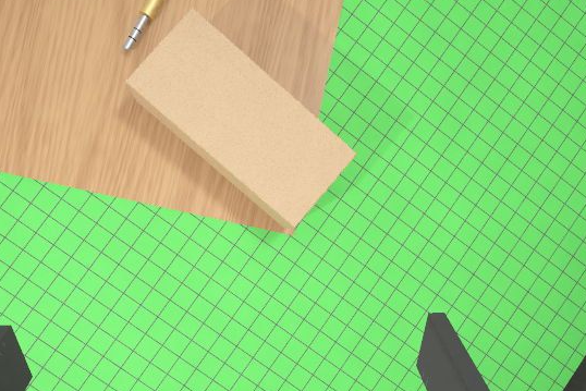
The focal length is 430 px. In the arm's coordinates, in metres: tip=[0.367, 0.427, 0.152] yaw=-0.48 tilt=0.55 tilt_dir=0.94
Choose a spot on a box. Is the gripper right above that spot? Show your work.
Box: at (240, 120)
Spot straight below the gripper: (219, 273)
Error right in the image ≈ 0.018 m
Error up in the image ≈ 0.109 m
Image right, in the arm's axes = (cos(yaw), sin(yaw)) = (cos(-0.48), sin(-0.48)) = (0.887, -0.462)
Image up, in the arm's axes = (-sin(yaw), cos(yaw)) = (0.462, 0.887)
Move = error right × image right + error up × image up = 0.018 × (0.887, -0.462) + 0.109 × (0.462, 0.887) = (0.066, 0.088) m
Target = tip + move = (0.367, 0.427) + (0.066, 0.088) = (0.433, 0.515) m
Distance to move = √(0.066² + 0.088²) = 0.110 m
Lined up (within 0.02 m)? 0.110 ≥ 0.02, so no
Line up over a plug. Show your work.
Plug: at (150, 8)
Spot straight below the gripper: (219, 273)
Error right in the image ≈ -0.044 m
Error up in the image ≈ 0.202 m
Image right, in the arm's axes = (cos(yaw), sin(yaw)) = (cos(-0.48), sin(-0.48)) = (0.887, -0.462)
Image up, in the arm's axes = (-sin(yaw), cos(yaw)) = (0.462, 0.887)
Move = error right × image right + error up × image up = -0.044 × (0.887, -0.462) + 0.202 × (0.462, 0.887) = (0.054, 0.200) m
Target = tip + move = (0.367, 0.427) + (0.054, 0.200) = (0.421, 0.627) m
Distance to move = √(0.054² + 0.200²) = 0.207 m
Already lined up (within 0.02 m)? 0.207 ≥ 0.02, so no
